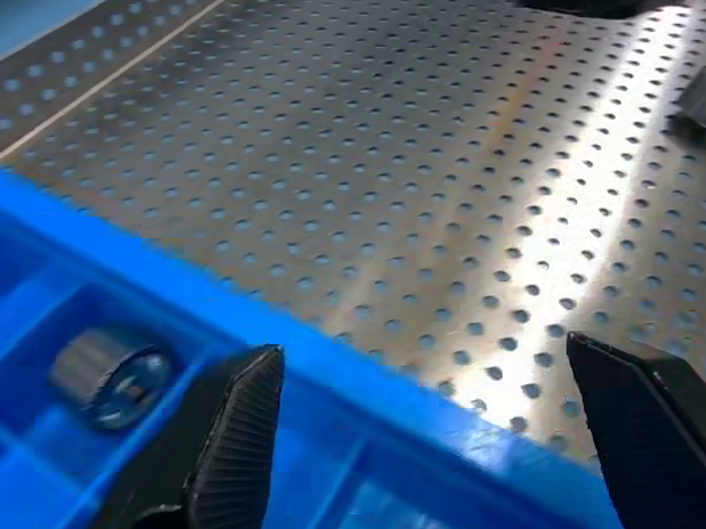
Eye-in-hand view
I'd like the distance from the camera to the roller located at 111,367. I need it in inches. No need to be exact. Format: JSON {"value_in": 7}
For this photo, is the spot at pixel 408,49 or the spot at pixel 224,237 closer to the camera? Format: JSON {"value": "spot at pixel 224,237"}
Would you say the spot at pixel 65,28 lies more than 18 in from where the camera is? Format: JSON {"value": false}
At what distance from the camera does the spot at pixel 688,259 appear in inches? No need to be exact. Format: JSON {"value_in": 9}
